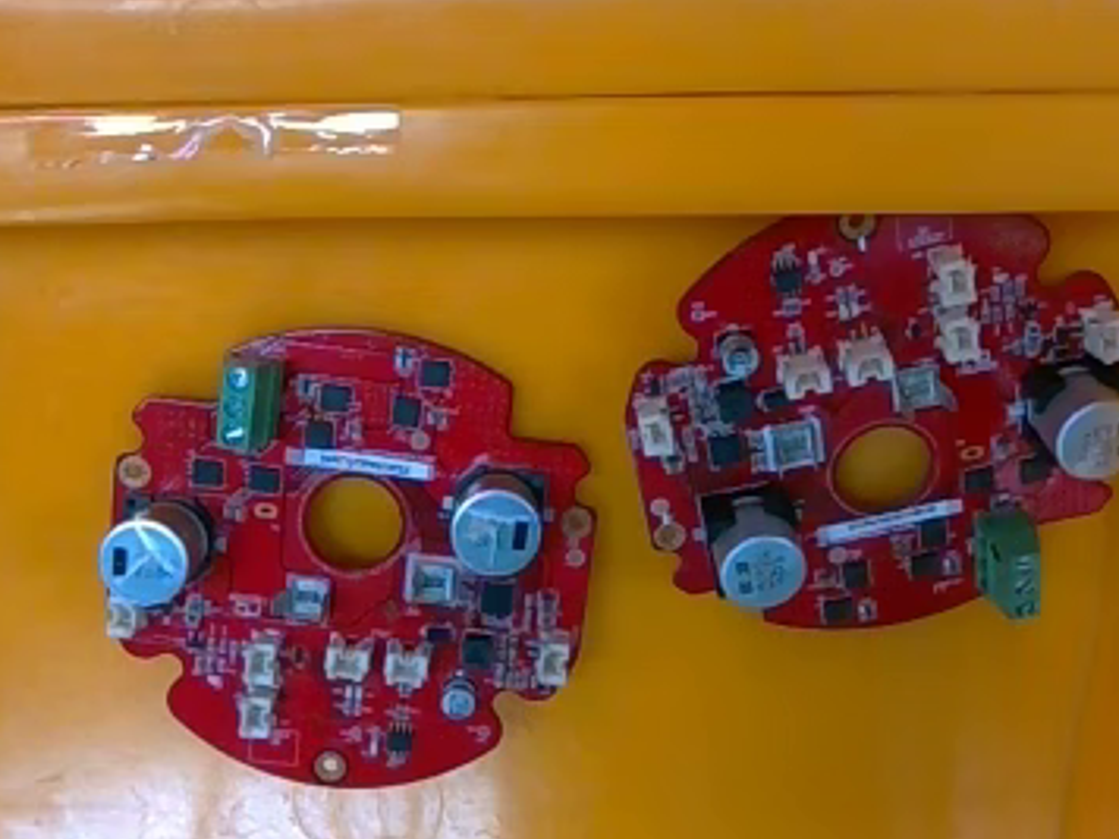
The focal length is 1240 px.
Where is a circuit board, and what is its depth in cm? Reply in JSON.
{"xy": [281, 658], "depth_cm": 23.7}
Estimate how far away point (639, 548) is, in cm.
24.3
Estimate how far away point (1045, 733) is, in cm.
26.0
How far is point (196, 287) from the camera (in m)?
0.227
